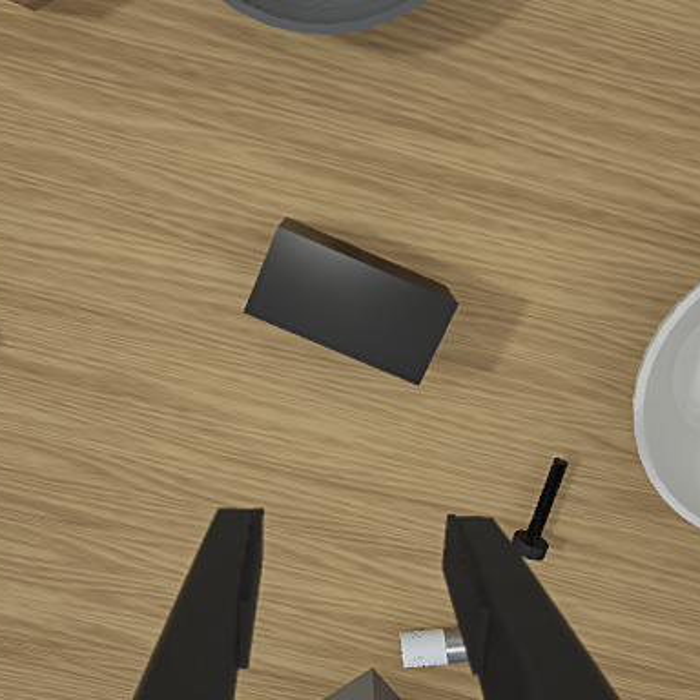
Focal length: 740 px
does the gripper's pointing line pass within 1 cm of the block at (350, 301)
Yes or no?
No.
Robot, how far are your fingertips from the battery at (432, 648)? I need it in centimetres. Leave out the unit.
18.9
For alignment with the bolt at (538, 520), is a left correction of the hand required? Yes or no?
No.
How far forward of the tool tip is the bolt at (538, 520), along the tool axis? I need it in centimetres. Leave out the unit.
13.5
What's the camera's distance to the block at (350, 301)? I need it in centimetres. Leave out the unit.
25.1
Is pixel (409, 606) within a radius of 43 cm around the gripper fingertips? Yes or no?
Yes.
